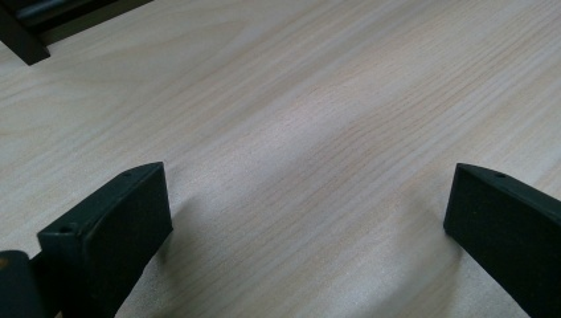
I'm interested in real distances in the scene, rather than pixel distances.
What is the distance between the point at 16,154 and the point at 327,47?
162 mm

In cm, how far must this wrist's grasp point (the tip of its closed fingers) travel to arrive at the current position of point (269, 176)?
1.9

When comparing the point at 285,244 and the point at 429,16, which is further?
the point at 429,16

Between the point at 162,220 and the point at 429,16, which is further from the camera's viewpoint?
the point at 429,16

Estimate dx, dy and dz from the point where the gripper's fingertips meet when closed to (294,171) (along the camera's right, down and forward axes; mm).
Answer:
(-4, -2, 13)

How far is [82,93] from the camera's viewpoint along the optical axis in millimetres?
146

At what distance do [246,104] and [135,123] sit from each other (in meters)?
0.054

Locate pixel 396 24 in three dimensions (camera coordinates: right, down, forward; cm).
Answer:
(6.9, -8.0, 16.9)

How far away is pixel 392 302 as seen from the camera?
0.103m

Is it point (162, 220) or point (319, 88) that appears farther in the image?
point (319, 88)

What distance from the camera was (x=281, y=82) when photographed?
149 mm

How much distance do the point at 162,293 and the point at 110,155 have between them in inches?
2.60

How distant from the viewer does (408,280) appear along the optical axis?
10.7 centimetres

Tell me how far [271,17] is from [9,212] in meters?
0.160

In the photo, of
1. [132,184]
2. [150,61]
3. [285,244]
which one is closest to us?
[132,184]

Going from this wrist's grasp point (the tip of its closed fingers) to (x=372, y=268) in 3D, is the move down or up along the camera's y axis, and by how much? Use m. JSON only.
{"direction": "down", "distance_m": 0.034}

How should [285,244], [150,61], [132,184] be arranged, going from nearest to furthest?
[132,184], [285,244], [150,61]

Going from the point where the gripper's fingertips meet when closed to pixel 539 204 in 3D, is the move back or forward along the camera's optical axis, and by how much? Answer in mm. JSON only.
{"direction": "back", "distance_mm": 50}

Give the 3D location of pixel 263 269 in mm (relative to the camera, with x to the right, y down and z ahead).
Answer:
(-6, 42, 108)

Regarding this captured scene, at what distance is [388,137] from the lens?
0.442 ft

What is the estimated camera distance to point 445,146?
0.435ft

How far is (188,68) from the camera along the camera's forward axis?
0.153 m

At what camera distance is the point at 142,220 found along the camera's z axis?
7.8 cm

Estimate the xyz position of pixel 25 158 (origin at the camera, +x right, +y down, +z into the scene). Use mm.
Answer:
(-115, -1, 129)

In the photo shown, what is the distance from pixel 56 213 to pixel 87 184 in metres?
0.016

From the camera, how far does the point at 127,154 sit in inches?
5.12
